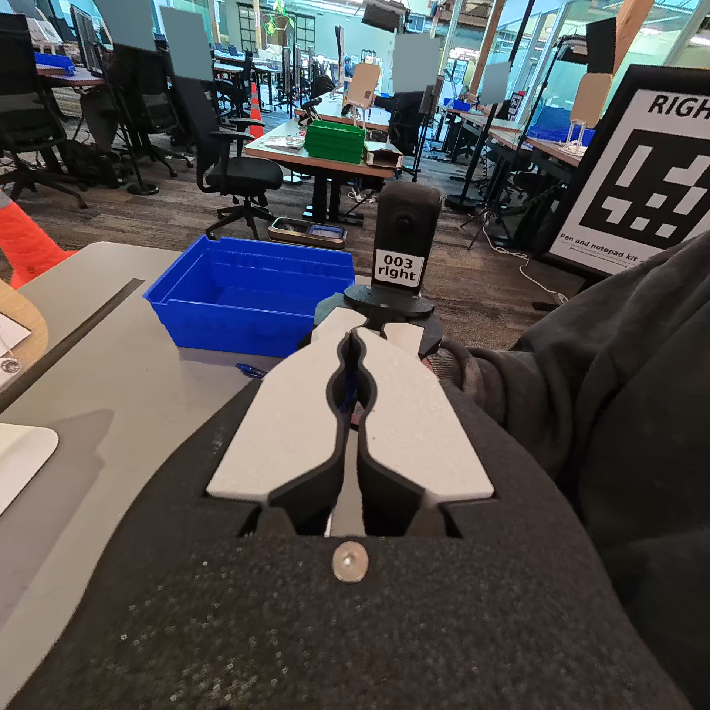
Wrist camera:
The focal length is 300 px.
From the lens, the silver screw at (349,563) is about 5 centimeters away.
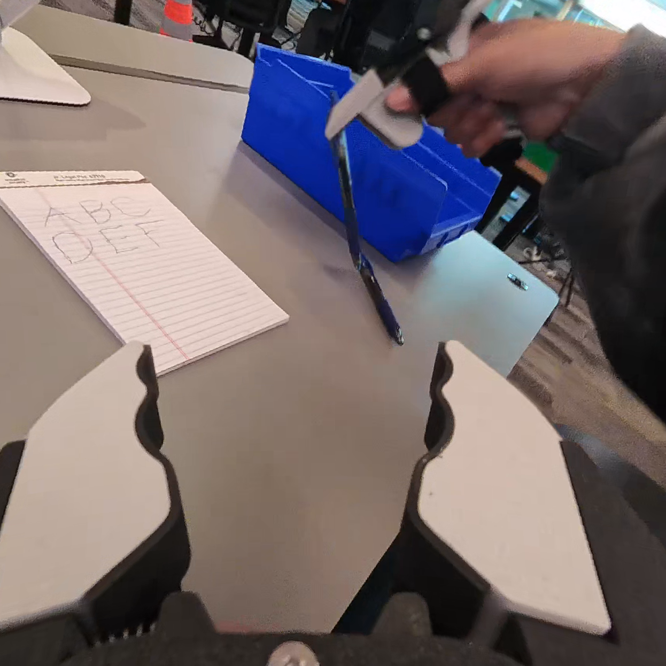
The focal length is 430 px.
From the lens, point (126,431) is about 8 centimeters away.
